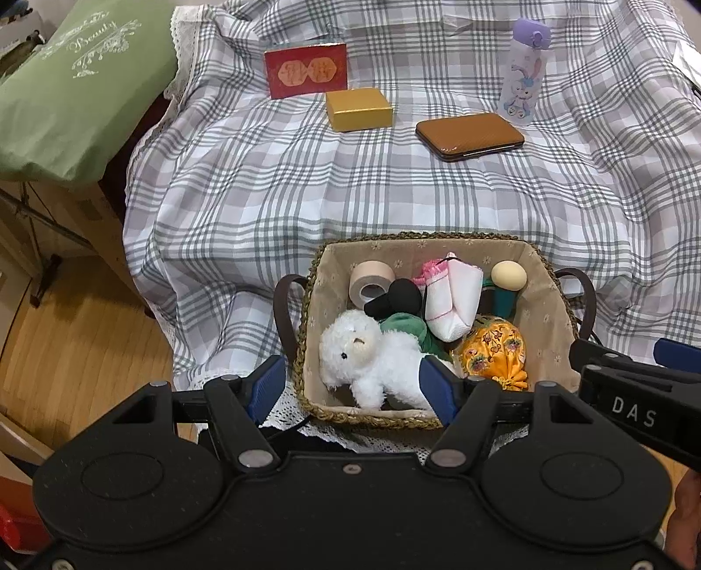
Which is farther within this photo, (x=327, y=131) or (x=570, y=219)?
(x=327, y=131)

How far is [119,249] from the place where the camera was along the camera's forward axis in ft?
1.947

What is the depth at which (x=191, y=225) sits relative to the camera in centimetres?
35.5

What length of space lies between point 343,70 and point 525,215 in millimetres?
395

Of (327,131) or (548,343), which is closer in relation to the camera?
(548,343)

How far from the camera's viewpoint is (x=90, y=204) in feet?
1.521

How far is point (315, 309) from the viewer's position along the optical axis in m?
0.284

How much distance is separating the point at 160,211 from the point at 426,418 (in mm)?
354

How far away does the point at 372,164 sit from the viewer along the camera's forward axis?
0.383m

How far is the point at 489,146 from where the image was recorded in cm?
37.8

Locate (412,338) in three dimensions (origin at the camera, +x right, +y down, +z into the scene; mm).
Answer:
(49, 43, 268)

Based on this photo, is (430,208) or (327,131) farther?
(327,131)

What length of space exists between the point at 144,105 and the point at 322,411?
48.2cm

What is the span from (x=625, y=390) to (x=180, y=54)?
2.169ft

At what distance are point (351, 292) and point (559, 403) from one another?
10.45 inches

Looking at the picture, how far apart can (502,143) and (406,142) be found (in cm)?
13.4

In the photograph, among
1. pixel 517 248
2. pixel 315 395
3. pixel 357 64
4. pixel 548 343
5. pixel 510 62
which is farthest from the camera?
pixel 357 64

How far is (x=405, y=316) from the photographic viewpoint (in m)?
0.297

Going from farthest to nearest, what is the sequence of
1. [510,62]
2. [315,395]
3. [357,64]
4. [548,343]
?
[357,64] > [510,62] > [548,343] > [315,395]

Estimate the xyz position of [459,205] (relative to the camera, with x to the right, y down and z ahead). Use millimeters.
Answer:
(113, -86, 329)

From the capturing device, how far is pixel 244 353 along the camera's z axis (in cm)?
29.8

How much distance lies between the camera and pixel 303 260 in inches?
13.68

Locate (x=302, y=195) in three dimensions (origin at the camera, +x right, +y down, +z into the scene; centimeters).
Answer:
(-5.6, -10.0, 34.9)
